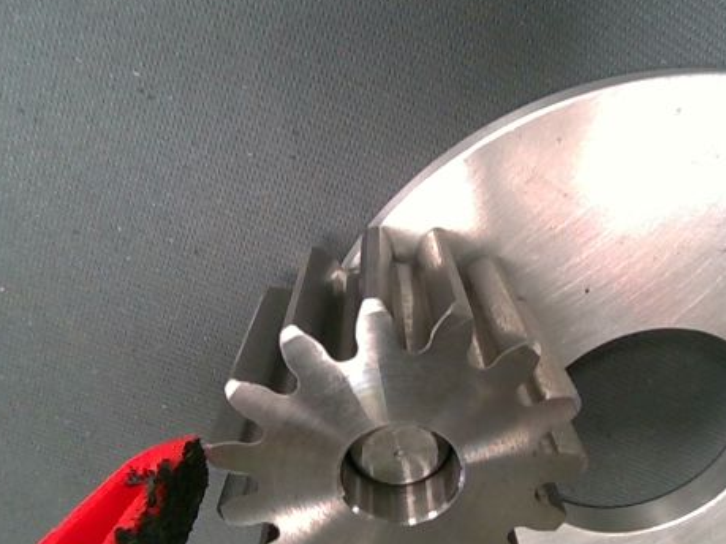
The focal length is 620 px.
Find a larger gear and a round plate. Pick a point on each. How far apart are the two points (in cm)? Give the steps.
Larger gear: pixel (410, 448), depth ≈ 8.6 cm
Round plate: pixel (663, 200), depth ≈ 10.0 cm
Offset in the image plane ≈ 5.5 cm
Depth offset = 10.0 − 8.6 = 1.4 cm
Straight-line distance = √(offset in the image plane² + depth offset²) = √(5.5² + 1.4²) = 5.7 cm
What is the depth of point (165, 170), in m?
0.099
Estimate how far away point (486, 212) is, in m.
0.099
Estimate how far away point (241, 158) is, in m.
0.100
